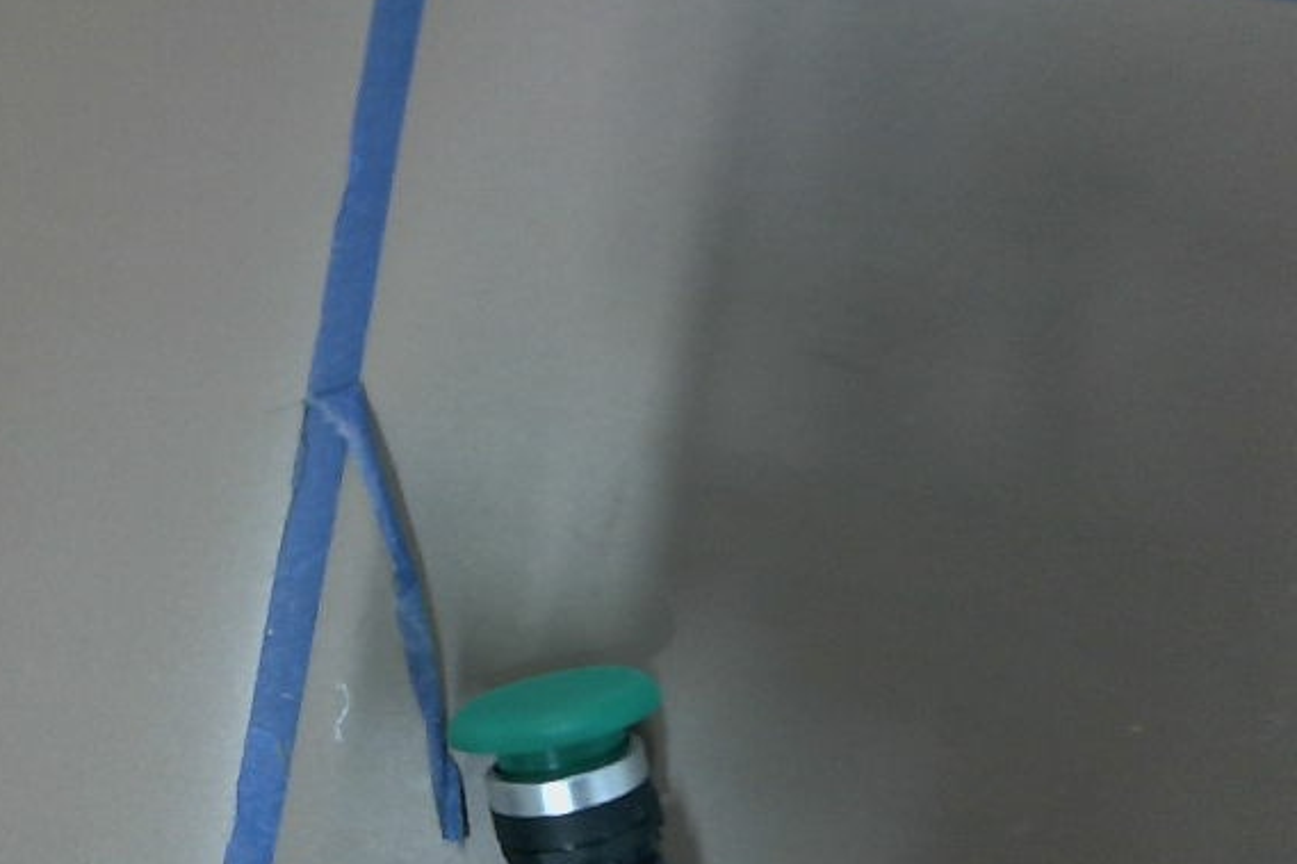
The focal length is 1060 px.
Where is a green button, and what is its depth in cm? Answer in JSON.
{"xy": [559, 723], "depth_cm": 17.5}
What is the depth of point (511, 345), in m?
0.207
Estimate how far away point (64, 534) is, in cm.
21.4
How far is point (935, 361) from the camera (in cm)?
20.2
